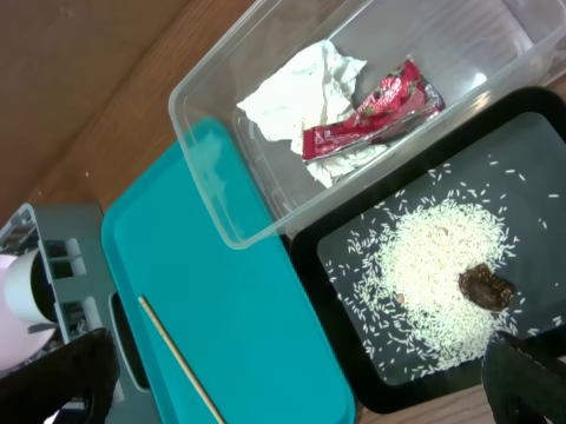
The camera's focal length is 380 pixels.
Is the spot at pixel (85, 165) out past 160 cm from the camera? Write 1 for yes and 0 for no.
0

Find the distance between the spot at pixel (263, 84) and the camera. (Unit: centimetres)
That's 42.9 cm.

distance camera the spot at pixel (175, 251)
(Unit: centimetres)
It's 54.5 cm away.

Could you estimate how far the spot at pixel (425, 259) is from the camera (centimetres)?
It's about 35.3 cm away.

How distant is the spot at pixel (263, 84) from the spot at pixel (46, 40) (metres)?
Best guess: 0.304 m.

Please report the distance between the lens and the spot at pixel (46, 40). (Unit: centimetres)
I'd estimate 50.3 cm.

